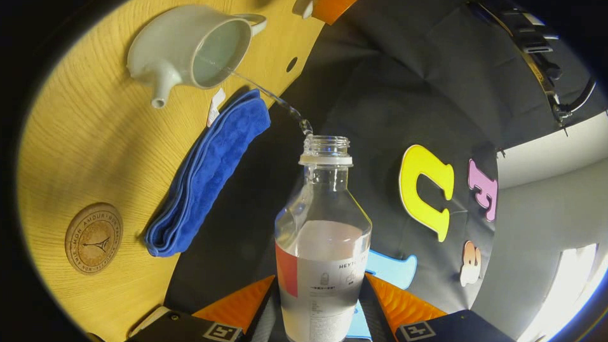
Find how much deeper point (182, 128) is than point (345, 275) in this image. (in centimetres) Answer: I'd say 11.3 centimeters.
From the camera, how far is point (161, 96)? (in centimetres) Answer: 7.2 centimeters from the camera.
Point (438, 227) — depth? (in centimetres) Answer: It's 57.7 centimeters away.
I want to know how far point (312, 314) is from the camera. (in centimetres) Answer: The depth is 8.7 centimeters.
From the viewpoint of this shot, is point (454, 169) under 150 centimeters away? Answer: Yes.
I want to know how far point (315, 299) is from the camera. (in centimetres) Answer: 8.5 centimeters from the camera.
Could you tell me how far apart point (315, 299) and point (345, 275) really are? (in centimetres) Answer: approx 2.3 centimeters
